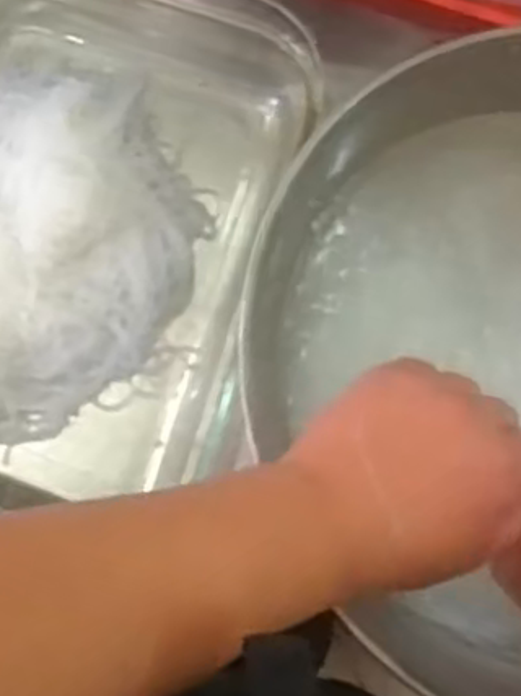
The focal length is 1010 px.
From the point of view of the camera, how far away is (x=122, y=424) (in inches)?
23.84

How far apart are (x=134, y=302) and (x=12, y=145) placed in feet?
0.39

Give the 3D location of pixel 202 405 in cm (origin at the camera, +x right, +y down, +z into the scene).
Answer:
(-3.5, 3.2, 61.7)

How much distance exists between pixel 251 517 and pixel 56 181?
266 millimetres

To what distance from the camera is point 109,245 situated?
592mm

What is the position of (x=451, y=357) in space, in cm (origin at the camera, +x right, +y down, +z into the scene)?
(10.9, 0.4, 59.9)

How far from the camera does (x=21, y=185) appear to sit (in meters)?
0.58

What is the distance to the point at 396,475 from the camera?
0.43 m

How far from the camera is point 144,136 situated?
24.21 inches

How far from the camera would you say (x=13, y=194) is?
1.916 feet

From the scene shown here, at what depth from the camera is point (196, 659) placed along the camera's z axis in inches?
15.14

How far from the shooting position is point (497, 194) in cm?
62.0

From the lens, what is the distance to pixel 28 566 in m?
0.34

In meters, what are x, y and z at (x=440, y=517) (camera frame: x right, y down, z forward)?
(0.071, 0.065, 0.431)
